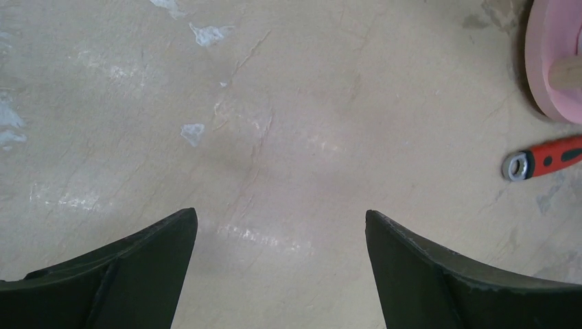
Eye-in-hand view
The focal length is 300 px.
Question: Tell me the gap between the fingertips and the red-handled wrench. Answer in a sentence.
Answer: Measured at the fingertips, my distance to the red-handled wrench is 0.345 metres.

